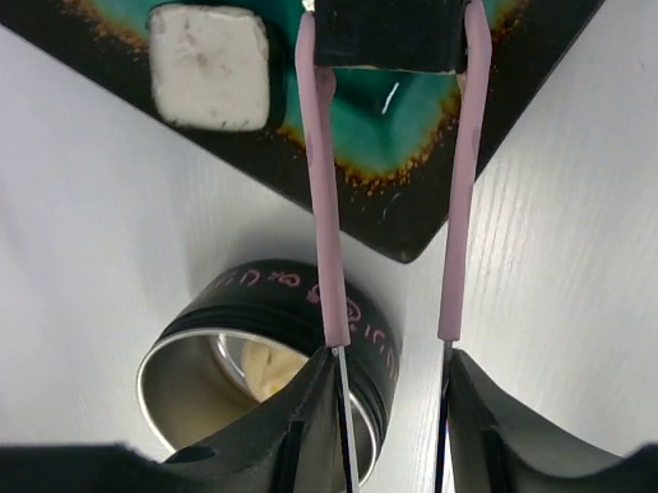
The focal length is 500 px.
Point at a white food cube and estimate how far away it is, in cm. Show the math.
Location: (208, 51)
Opposite edges: (209, 8), (209, 129)
Size in the image = 129 - 8 = 121 px
Actual size ≈ 3.9 cm
Depth = focal length · actual size / size in the image = 500 · 3.9 / 121 = 16.1 cm
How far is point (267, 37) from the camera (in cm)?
16.7
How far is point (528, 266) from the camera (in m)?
0.23
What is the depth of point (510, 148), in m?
0.20
